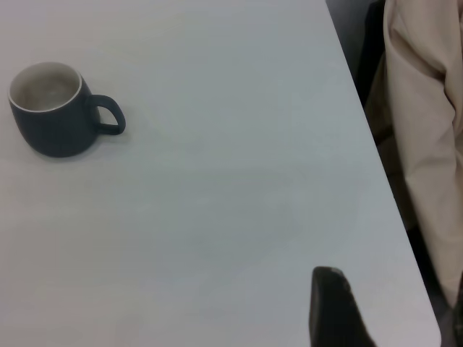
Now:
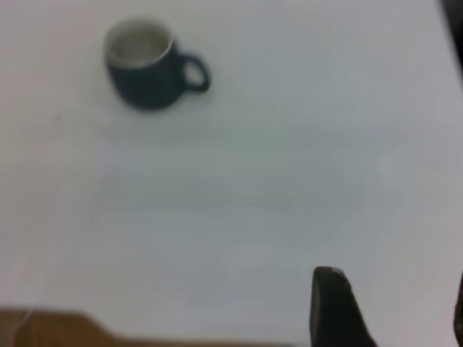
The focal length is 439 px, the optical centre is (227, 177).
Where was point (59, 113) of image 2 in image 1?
out of view
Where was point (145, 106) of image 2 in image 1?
[56, 153]
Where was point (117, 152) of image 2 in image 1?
[26, 202]
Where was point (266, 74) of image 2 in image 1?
[181, 117]
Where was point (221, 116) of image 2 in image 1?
[137, 159]
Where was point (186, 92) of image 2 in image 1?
[100, 137]
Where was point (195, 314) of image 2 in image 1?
out of view
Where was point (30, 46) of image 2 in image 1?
out of view
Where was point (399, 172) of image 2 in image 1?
[312, 203]
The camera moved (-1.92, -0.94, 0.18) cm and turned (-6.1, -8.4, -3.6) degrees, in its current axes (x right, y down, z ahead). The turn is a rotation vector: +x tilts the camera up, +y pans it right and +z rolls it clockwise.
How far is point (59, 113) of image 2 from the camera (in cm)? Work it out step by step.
Same point in image 1: out of view, so can't triangulate
Estimated depth ~ 55.3 cm
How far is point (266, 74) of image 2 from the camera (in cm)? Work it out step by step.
Same point in image 1: (181, 117)
Lens distortion: small
Corrected for the turn = (181, 117) rotated by (6.1, 8.4, 3.6) degrees = (251, 68)
Parallax in x = 251 - 266 = -15 px
Pixels from centre = 251 - 227 = 24 px
Depth = (focal length * move right - pixels from centre * move ahead) / parallax = (439 * (-1.92) - 24 * 0.18) / (-15) = (-842.88 - 4.32) / (-15) = -847.2 / (-15) = 56.5 cm
